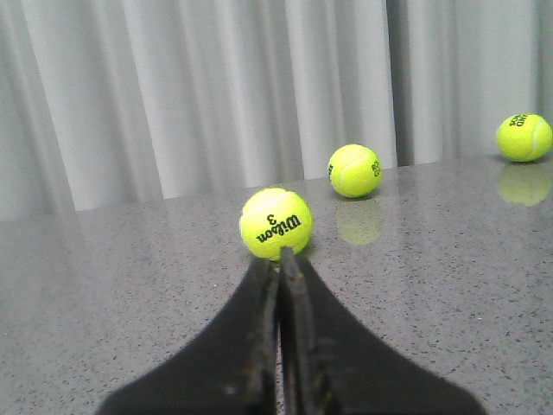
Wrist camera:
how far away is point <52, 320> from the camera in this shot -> Approximately 36 cm
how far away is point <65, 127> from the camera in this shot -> Approximately 64 cm
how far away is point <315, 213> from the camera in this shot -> Approximately 51 cm
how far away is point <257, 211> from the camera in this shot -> Approximately 38 cm
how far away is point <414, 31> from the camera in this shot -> Approximately 62 cm
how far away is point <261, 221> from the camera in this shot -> Approximately 37 cm
